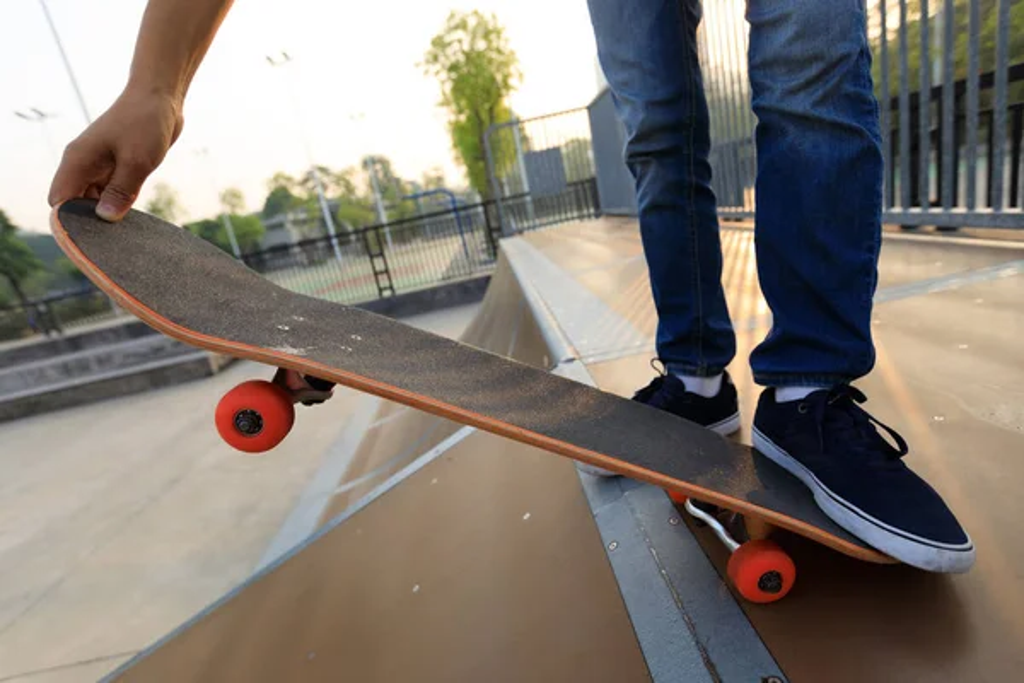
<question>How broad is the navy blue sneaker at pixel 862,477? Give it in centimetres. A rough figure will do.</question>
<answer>9cm.</answer>
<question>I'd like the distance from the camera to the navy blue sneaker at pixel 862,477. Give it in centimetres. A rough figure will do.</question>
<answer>58cm.</answer>
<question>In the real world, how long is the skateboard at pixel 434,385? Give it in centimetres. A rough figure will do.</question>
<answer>88cm.</answer>
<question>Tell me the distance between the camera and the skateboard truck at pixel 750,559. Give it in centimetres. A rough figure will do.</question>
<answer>55cm.</answer>
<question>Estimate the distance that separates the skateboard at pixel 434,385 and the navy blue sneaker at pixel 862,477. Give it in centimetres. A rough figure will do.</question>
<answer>40cm.</answer>
